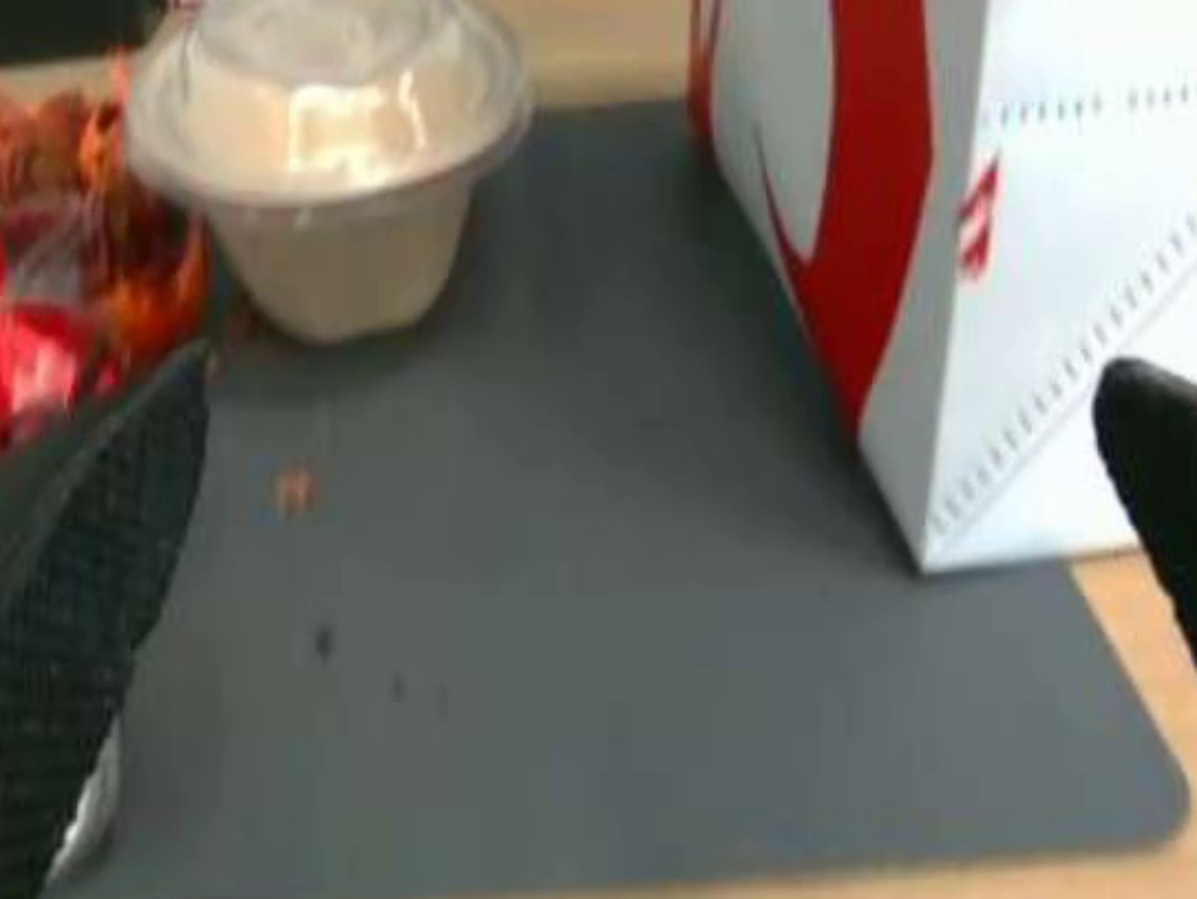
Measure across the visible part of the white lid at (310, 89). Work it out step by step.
True size ≈ 14.1 cm
Edges: (128, 119), (518, 57)
Size in pixels = √((518 − 128)² + (119 − 57)²) = 395 px
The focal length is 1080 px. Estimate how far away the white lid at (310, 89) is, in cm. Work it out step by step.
Distance from the camera = focal length × true size ÷ size in pixels = 1080 × 14.1 ÷ 395 = 38.6 cm
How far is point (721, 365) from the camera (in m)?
0.370
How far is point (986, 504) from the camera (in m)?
0.275
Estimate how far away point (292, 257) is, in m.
0.370
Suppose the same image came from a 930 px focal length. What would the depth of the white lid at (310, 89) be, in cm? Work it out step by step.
Distance from the camera = focal length × true size ÷ size in pixels = 930 × 14.1 ÷ 395 = 33.2 cm
